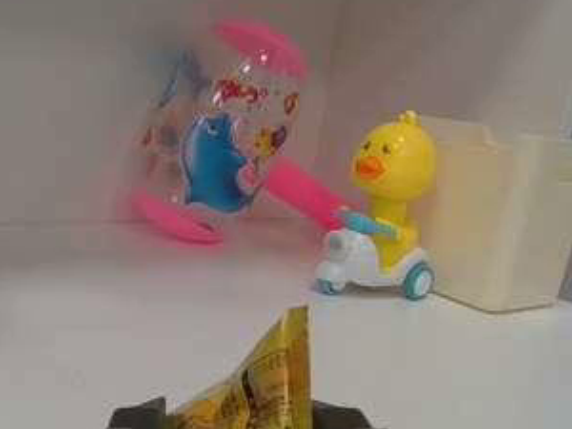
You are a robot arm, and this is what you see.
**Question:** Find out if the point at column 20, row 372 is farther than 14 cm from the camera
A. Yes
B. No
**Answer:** A

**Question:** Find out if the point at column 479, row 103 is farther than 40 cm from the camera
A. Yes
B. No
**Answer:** A

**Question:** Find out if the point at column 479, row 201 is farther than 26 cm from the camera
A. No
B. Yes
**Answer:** B

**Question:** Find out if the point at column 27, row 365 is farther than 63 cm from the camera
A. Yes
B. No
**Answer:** B

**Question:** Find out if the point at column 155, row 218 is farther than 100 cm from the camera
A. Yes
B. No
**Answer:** B

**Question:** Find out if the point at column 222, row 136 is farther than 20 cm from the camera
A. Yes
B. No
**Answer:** A

